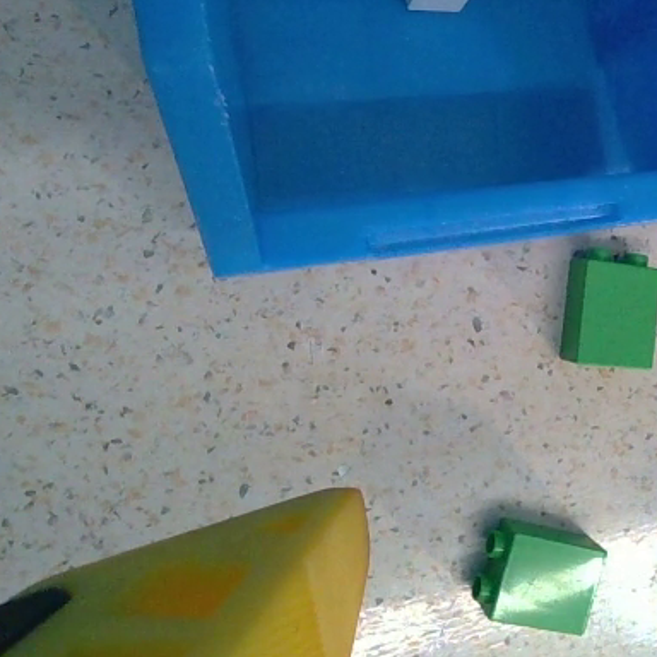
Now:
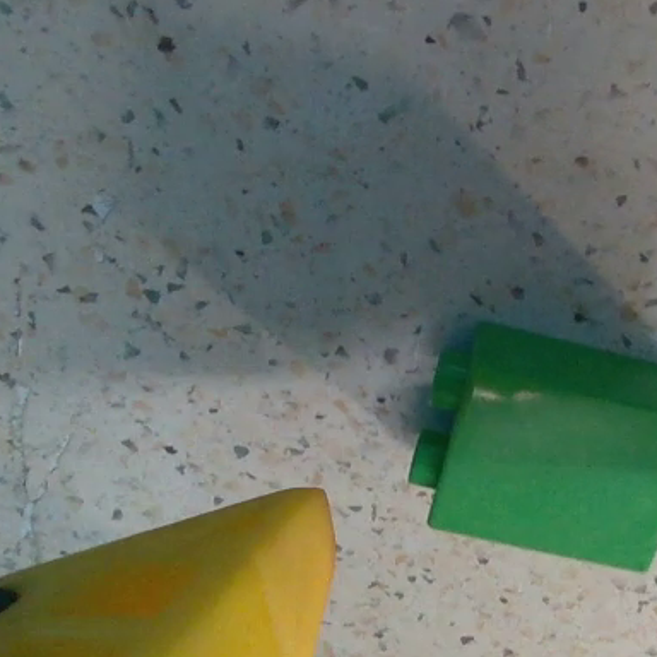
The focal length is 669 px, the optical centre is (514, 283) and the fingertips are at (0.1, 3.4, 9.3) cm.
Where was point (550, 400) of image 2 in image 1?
[544, 541]
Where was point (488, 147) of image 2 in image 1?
[511, 441]
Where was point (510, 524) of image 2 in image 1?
[525, 613]
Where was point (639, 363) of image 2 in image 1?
[569, 532]
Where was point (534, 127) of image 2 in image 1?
[528, 432]
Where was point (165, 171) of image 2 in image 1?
[375, 454]
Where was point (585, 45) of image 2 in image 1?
[547, 401]
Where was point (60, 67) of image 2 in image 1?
[342, 411]
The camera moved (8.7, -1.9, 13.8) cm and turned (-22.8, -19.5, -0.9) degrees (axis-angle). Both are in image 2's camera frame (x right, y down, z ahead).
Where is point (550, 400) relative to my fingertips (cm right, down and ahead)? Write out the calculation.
Same point in image 1: (544, 541)
Lens distortion: small
Without the rotation = (544, 541) rotated by (22.8, 19.5, 0.9) degrees = (775, 271)
Shift in x = 775 - 550 = 225 px
Pixels from centre = 775 - 514 = 261 px
Depth = (focal length × move right - pixels from centre × move ahead) / shift = (669 × 8.7 - 261 × 13.8) / 225 = (5820.3 - 3601.8) / 225 = 2218.5 / 225 = 9.9 cm
Right of the camera = (x - centre x) × depth / focal length = (550 - 514) × 9.9 / 669 = 0.5 cm
Down from the camera = (y - centre y) × depth / focal length = (400 - 283) × 9.9 / 669 = 1.7 cm
From the fingertips = (right, down, depth) - fingertips = (0.5, 1.7, 9.9) - (0.1, 3.4, 9.3) = (0.4, -1.7, 0.6) cm
Between the fingers? maybe
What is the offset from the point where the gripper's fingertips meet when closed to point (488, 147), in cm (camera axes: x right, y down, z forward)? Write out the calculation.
Same point in image 1: (511, 441)
Lens distortion: small
Without the rotation = (511, 441) rotated by (22.8, 19.5, 0.9) degrees = (749, 171)
Shift in x = 749 - 488 = 261 px
Pixels from centre = 749 - 514 = 235 px
Depth = (focal length × move right - pixels from centre × move ahead) / shift = (669 × 8.7 - 235 × 13.8) / 261 = (5820.3 - 3243) / 261 = 2577.3 / 261 = 9.9 cm
Right of the camera = (x - centre x) × depth / focal length = (488 - 514) × 9.9 / 669 = -0.4 cm
Down from the camera = (y - centre y) × depth / focal length = (147 - 283) × 9.9 / 669 = -2.0 cm
From the fingertips = (right, down, depth) - fingertips = (-0.4, -2.0, 9.9) - (0.1, 3.4, 9.3) = (-0.5, -5.4, 0.6) cm
Between the fingers? no
